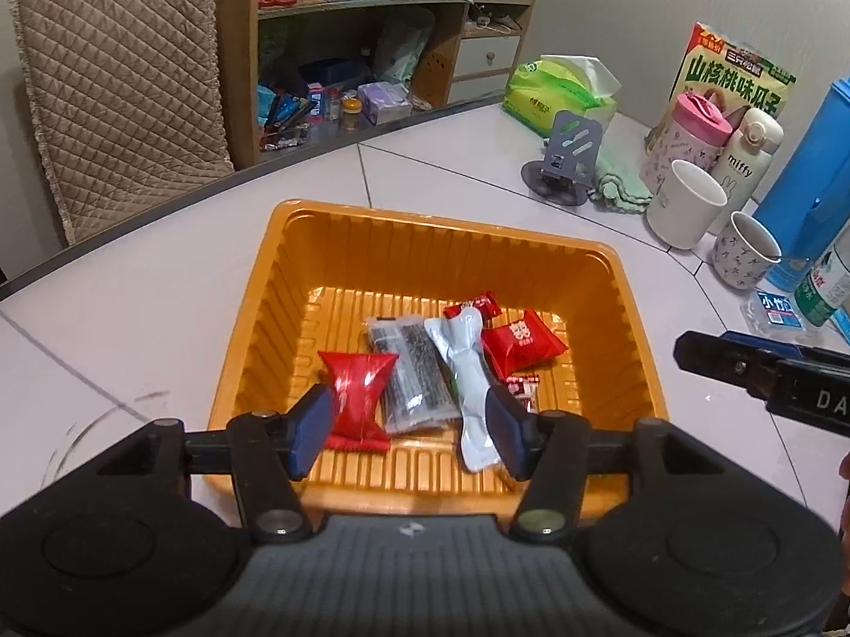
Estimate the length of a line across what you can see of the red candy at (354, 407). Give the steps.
Actual size ≈ 6.2 cm
Opposite edges: (351, 450), (358, 354)
Size in the image = √((358 − 351)² + (450 − 354)²) = 96 px
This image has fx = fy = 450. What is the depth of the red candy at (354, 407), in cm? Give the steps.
Distance from the camera = focal length × actual size ÷ size in the image = 450 × 6.2 ÷ 96 = 29.1 cm
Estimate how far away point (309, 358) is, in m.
0.314
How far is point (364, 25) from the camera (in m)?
1.240
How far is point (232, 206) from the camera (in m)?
0.406
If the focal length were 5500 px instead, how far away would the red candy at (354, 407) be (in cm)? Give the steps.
Distance from the camera = focal length × actual size ÷ size in the image = 5500 × 6.2 ÷ 96 = 355.2 cm
